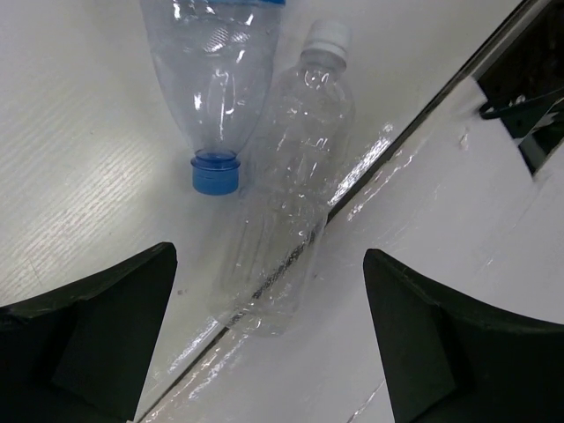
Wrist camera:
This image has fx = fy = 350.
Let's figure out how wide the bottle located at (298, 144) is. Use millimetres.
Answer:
Approx. 68 mm.
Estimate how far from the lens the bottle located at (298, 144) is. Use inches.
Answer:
Approx. 10.5 in.
